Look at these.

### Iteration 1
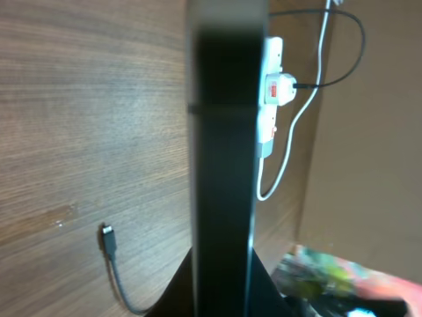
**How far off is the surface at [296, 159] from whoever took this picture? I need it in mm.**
741

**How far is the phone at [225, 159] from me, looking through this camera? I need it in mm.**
47

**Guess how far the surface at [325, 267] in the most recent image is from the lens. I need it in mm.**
2293

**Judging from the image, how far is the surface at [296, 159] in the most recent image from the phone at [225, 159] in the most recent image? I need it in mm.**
729


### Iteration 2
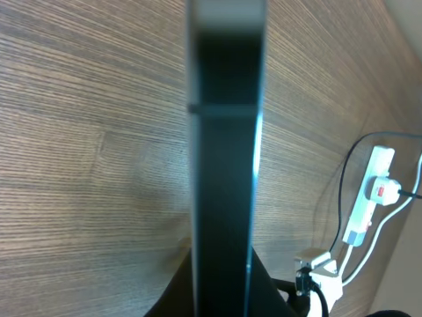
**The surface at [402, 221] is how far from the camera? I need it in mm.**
813

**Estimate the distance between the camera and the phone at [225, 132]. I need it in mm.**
45


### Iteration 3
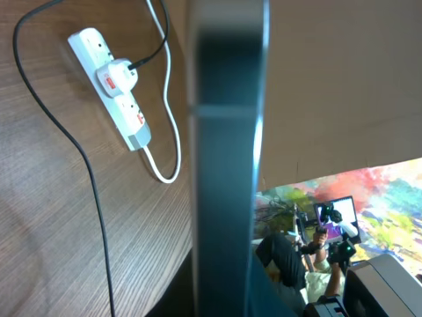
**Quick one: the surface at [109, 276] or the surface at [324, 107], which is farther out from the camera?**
surface at [324, 107]

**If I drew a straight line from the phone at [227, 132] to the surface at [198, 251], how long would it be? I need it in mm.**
24

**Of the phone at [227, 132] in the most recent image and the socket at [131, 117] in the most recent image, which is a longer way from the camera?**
socket

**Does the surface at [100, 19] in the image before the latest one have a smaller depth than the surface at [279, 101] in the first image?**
Yep

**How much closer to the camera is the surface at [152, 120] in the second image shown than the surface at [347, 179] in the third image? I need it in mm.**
2119

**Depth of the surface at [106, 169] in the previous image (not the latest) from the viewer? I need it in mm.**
228

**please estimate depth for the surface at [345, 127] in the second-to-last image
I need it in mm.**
449

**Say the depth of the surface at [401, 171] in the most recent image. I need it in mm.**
2265

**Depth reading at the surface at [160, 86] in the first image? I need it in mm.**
307

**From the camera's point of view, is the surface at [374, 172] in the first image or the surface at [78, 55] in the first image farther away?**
surface at [374, 172] in the first image

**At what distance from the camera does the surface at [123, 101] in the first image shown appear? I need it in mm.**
274

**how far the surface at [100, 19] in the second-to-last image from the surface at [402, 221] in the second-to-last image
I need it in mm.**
934

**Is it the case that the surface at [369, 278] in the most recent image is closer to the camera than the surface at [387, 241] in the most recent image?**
Yep

